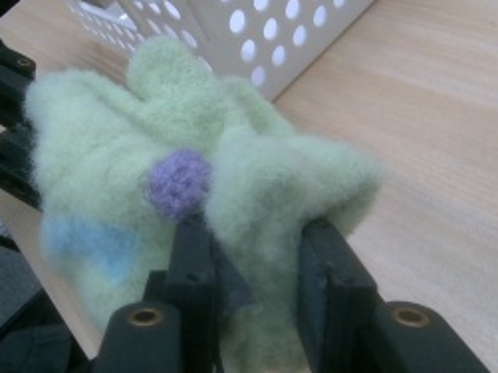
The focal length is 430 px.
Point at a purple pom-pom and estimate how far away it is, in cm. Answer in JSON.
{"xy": [179, 175], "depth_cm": 9.3}
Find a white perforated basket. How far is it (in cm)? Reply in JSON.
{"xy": [256, 24], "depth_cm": 19.0}
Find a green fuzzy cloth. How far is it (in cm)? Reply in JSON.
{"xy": [290, 177], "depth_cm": 8.7}
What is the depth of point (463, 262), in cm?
14.9
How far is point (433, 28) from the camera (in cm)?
21.0
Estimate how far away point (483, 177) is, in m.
0.16
